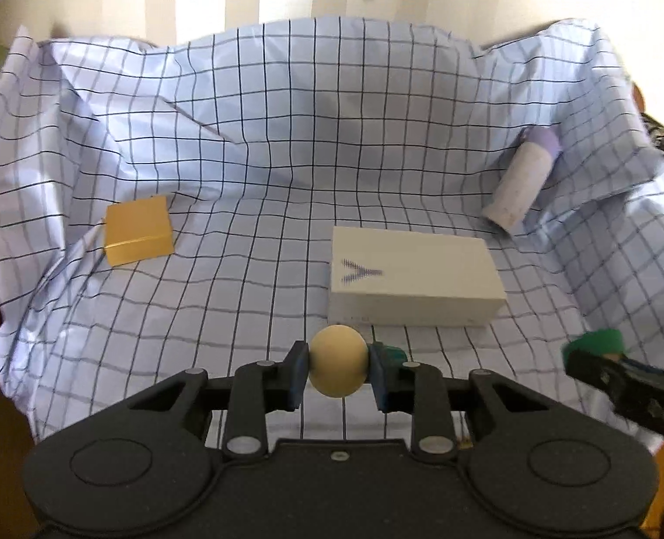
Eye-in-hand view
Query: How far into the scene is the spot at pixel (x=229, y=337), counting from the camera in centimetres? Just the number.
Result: 28.9
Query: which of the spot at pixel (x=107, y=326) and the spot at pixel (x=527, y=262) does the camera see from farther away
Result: spot at pixel (x=527, y=262)
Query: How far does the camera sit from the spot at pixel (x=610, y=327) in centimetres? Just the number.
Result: 28.3
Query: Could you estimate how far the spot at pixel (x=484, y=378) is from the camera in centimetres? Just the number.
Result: 8.6
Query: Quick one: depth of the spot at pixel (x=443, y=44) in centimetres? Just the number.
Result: 35.2
